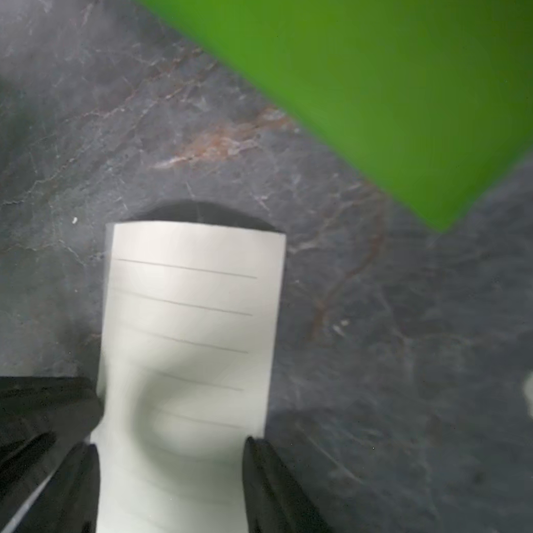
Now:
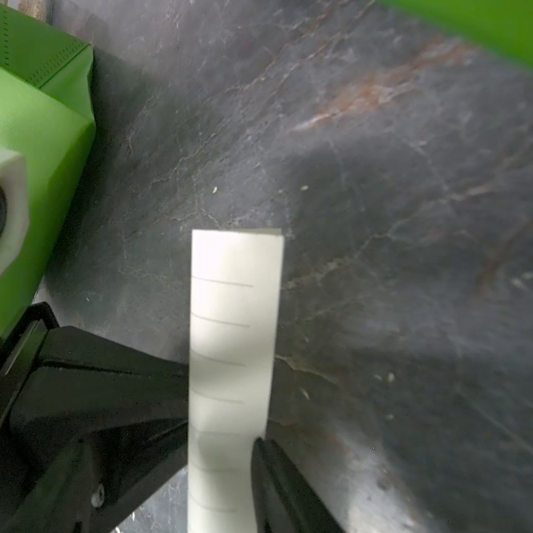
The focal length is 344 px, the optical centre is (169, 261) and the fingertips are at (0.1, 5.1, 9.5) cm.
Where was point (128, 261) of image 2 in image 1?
out of view
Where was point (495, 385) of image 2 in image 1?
[325, 420]
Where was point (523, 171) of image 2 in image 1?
[338, 232]
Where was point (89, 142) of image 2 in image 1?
out of view
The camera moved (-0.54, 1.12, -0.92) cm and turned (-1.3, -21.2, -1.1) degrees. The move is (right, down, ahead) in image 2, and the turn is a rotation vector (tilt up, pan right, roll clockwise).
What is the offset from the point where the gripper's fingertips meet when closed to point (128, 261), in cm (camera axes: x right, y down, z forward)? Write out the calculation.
Same point in image 1: out of view, so can't triangulate
Depth ≈ 22.1 cm
Right of the camera = (x - centre x) × depth / focal length = (128 - 169) × 22.1 / 344 = -2.6 cm
Down from the camera = (y - centre y) × depth / focal length = (261 - 261) × 22.1 / 344 = 0.0 cm
From the fingertips = (right, down, depth) - fingertips = (-2.6, 0.0, 22.1) - (0.1, 5.1, 9.5) = (-2.7, -5.1, 12.6) cm
If I closed now, would that point be between the fingertips? no
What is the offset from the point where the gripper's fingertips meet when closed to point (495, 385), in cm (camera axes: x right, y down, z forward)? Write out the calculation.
Same point in image 1: (325, 420)
Lens distortion: small
Without the rotation = (325, 420) rotated by (1.3, 21.2, 1.1) degrees = (512, 461)
Parallax in y = 461 - 385 = 76 px
Pixels from centre = 461 - 261 = 200 px
Depth = (focal length × move down - pixels from centre × move ahead) / parallax = (344 × 1.12 - 200 × (-0.92)) / 76 = (385.28 - (-184)) / 76 = 569.28 / 76 = 7.5 cm
Right of the camera ≈ 7.1 cm
Down from the camera ≈ 2.5 cm
From the fingertips = (right, down, depth) - fingertips = (7.1, 2.5, 7.5) - (0.1, 5.1, 9.5) = (7.0, -2.6, -2.0) cm
If I closed now, would that point be between the fingertips? no
